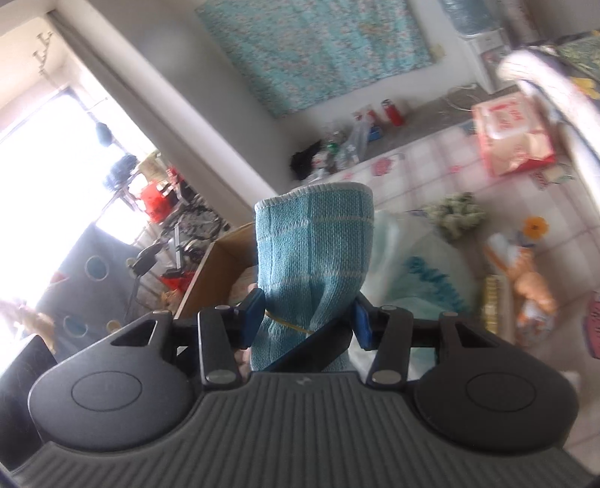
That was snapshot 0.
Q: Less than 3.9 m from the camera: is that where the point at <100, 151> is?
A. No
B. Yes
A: B
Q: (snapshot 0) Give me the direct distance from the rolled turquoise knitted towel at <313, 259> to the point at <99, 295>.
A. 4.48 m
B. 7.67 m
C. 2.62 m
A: C
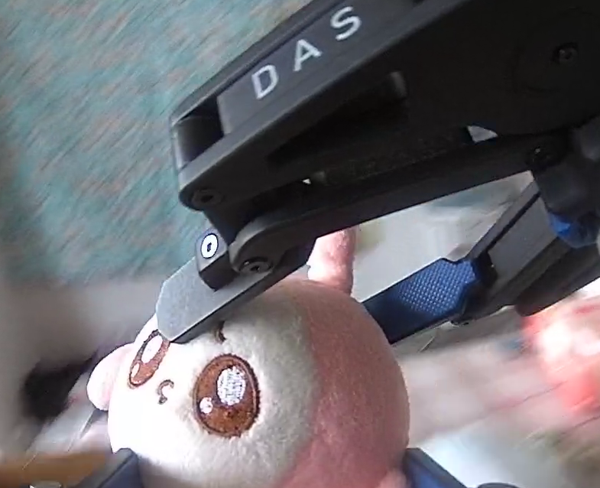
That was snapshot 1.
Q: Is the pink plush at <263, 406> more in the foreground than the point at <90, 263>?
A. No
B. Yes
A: B
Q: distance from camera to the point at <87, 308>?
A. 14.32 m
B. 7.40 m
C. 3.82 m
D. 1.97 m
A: D
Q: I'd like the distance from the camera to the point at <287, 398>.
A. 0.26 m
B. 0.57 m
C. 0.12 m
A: C
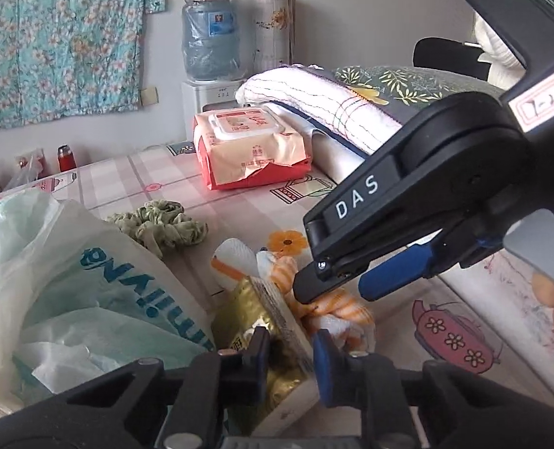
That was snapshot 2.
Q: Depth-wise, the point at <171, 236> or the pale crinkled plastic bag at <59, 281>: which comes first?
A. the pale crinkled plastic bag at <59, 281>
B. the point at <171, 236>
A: A
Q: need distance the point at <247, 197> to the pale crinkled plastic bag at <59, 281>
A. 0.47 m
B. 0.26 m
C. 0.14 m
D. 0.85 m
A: B
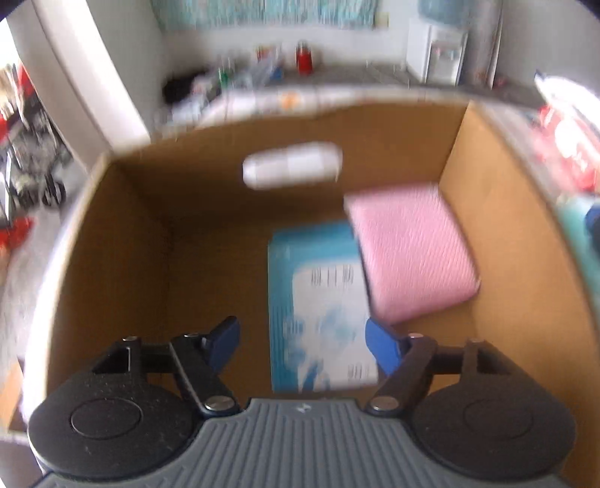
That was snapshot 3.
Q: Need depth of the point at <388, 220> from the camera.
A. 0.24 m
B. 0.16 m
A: A
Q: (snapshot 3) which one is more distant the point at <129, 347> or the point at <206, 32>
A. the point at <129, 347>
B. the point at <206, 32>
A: B
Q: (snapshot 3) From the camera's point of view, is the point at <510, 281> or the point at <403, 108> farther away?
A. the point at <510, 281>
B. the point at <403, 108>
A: B
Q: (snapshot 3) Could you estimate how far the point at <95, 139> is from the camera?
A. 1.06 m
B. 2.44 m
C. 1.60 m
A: A
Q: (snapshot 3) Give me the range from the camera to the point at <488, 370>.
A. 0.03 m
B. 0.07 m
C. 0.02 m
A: B
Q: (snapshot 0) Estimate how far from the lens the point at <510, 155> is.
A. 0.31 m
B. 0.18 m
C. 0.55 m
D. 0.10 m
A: A
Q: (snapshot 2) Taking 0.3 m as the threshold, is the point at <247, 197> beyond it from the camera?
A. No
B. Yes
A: B
